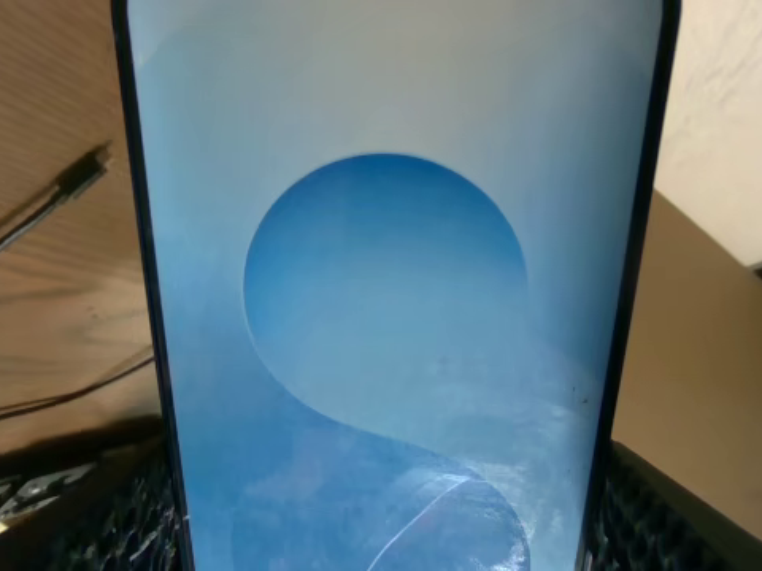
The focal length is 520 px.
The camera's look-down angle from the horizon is 15 deg.
